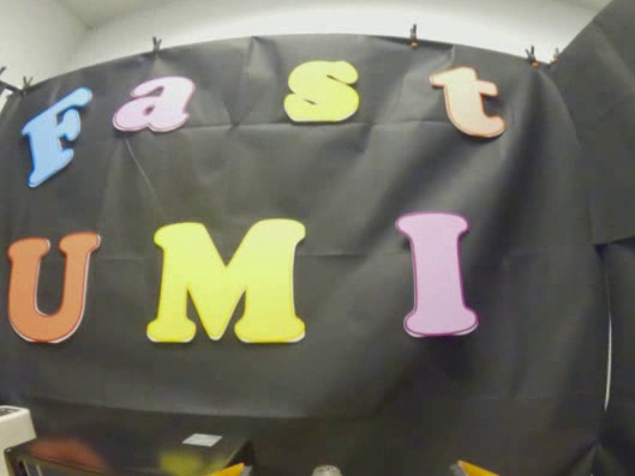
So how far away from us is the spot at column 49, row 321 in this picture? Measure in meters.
0.804 meters.
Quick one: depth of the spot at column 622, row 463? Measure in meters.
0.495 meters.
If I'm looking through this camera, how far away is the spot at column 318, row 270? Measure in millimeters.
834 millimeters.
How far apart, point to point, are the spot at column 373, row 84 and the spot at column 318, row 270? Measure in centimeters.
63.2 centimeters.
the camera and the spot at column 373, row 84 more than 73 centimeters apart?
Yep.
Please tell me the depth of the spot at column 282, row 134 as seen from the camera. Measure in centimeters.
95.6 centimeters.
